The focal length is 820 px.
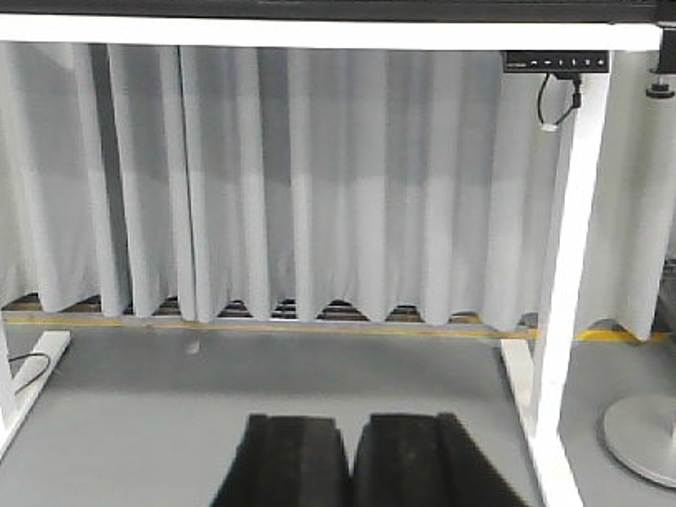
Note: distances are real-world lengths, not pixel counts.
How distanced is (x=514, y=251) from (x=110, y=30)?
1157 mm

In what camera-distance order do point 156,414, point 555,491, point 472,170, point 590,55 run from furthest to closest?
1. point 472,170
2. point 156,414
3. point 555,491
4. point 590,55

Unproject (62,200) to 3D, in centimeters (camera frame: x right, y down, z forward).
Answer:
(-63.4, -12.3, 190.8)

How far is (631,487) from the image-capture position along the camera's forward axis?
1.503 metres

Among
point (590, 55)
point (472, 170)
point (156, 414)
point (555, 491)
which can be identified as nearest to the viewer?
point (590, 55)

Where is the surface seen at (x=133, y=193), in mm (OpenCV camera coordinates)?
(-457, -134, 1850)

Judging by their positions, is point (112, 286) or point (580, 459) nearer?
point (580, 459)

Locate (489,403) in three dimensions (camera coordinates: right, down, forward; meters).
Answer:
(0.325, 0.322, 1.757)

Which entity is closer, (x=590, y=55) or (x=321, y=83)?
(x=590, y=55)

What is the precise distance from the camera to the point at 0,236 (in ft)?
6.474

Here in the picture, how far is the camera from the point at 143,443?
5.320 ft

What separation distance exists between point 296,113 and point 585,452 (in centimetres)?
91.2

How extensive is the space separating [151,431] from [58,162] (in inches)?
25.74

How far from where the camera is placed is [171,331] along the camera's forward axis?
6.557 ft

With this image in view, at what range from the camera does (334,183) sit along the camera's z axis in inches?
73.56

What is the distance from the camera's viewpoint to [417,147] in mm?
1831

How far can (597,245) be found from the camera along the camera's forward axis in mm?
1907

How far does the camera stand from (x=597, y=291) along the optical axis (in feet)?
6.470

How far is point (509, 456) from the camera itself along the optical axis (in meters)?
1.600

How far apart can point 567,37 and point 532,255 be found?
987 millimetres

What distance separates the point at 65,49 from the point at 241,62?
1.191 feet

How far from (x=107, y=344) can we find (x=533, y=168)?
1.067 metres

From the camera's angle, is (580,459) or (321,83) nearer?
(580,459)
